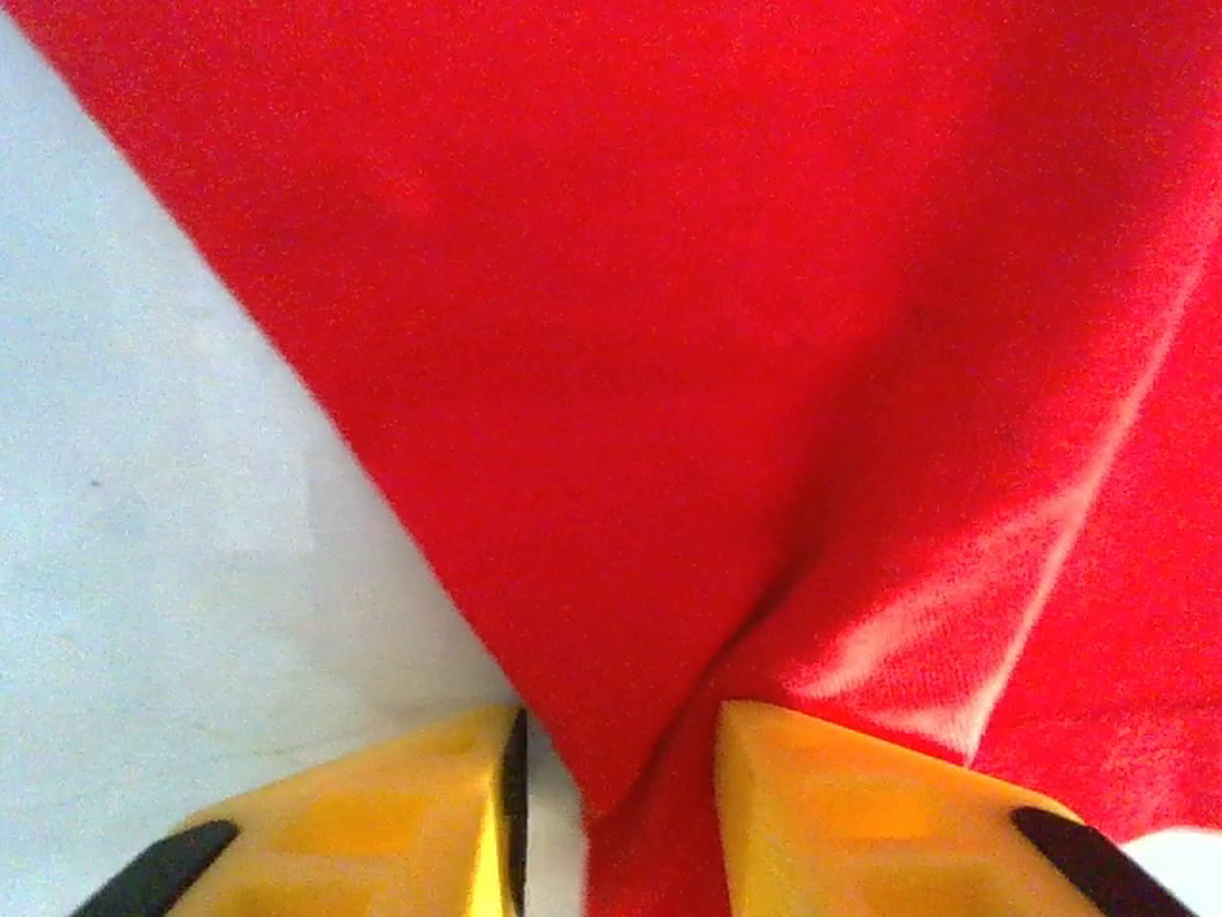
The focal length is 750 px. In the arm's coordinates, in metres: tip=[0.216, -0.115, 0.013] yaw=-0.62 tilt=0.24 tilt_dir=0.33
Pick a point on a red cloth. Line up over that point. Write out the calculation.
Red cloth: pixel (739, 333)
Where the gripper would land: (624, 737)
Error right in the image ~ 0.017 m
Error up in the image ~ 0.049 m
Image right, in the arm's axes = (cos(yaw), sin(yaw)) = (cos(-0.62), sin(-0.62)) = (0.814, -0.581)
Image up, in the arm's axes = (-sin(yaw), cos(yaw)) = (0.581, 0.814)
Move = error right * image right + error up * image up = 0.017 * (0.814, -0.581) + 0.049 * (0.581, 0.814) = (0.042, 0.030) m
Goal = tip + move = (0.216, -0.115) + (0.042, 0.030) = (0.258, -0.085) m
Length of the move = sqrt(0.042**2 + 0.030**2) = 0.052 m
Lined up before the move (within 0.02 m)? 0.052 >= 0.02, so no
